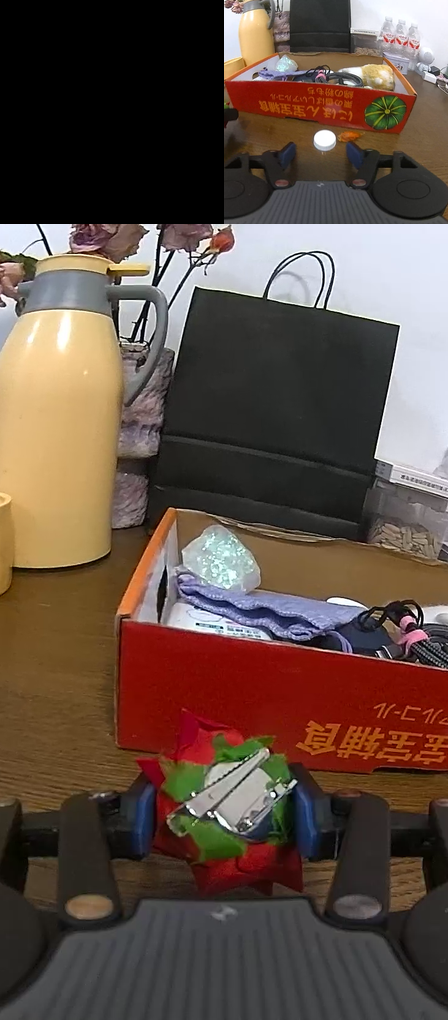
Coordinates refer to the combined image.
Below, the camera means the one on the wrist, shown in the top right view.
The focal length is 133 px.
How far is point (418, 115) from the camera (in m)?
0.220
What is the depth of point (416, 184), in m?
0.044
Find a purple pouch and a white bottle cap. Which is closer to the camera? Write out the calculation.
Purple pouch: pixel (279, 73), depth ≈ 24.9 cm
White bottle cap: pixel (324, 140), depth ≈ 16.9 cm
Compare the depths: 16.9 < 24.9
Closer: white bottle cap
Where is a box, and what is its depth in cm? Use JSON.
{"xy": [304, 103], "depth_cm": 18.7}
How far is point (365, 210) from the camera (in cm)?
3.8
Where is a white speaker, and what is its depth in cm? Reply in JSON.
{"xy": [425, 58], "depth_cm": 40.9}
